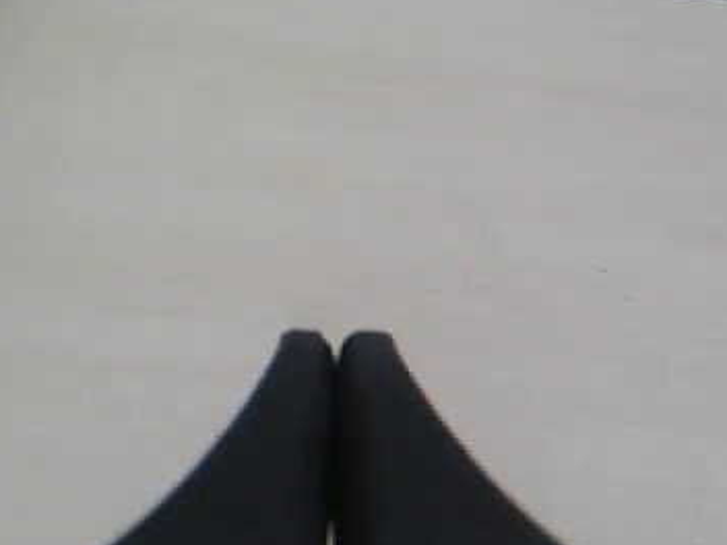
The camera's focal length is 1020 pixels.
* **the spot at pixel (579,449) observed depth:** 14 inches.
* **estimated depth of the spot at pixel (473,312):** 16 inches.
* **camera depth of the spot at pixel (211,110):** 19 inches.
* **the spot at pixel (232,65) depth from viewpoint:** 21 inches.
